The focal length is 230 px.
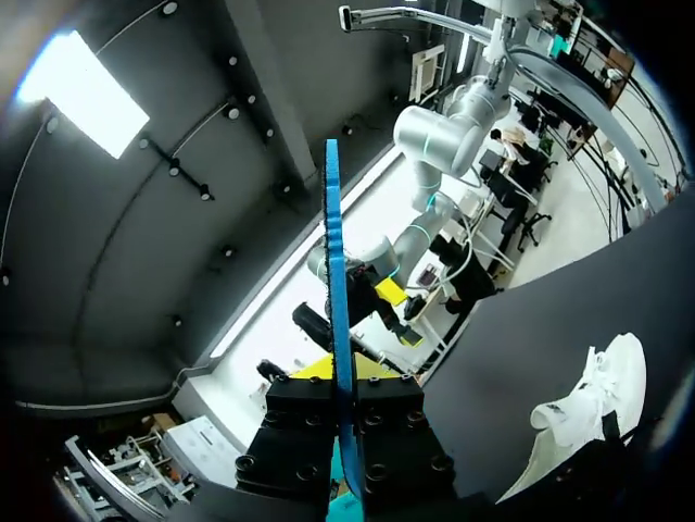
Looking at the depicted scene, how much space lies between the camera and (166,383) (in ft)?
8.402

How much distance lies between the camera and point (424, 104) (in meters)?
3.552

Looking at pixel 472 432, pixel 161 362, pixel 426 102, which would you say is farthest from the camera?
pixel 426 102

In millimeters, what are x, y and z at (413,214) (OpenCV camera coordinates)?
(1087, -833, 3494)

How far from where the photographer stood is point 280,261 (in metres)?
3.131

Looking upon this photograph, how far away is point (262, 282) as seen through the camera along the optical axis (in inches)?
120.98

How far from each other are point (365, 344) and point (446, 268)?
5.200ft

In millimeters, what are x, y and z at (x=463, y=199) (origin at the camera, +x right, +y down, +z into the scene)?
(2048, -1169, 3489)

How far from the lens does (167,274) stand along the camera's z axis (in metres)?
2.308

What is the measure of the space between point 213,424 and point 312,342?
2044 mm

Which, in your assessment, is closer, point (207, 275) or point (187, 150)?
point (187, 150)

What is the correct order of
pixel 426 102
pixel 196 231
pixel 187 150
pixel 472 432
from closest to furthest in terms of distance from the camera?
pixel 472 432
pixel 187 150
pixel 196 231
pixel 426 102

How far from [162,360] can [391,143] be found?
214.10 inches

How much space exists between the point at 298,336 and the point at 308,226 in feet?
5.273

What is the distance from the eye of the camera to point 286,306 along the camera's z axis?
133.06 inches

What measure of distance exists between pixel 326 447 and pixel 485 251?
3.565 meters

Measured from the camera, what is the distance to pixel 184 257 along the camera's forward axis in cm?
242.4

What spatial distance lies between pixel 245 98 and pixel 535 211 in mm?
4087

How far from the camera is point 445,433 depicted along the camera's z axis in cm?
43.2

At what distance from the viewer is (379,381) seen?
0.081m

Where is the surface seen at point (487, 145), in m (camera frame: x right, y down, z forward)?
(3.019, -2.589, 3.690)

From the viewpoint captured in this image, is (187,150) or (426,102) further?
(426,102)
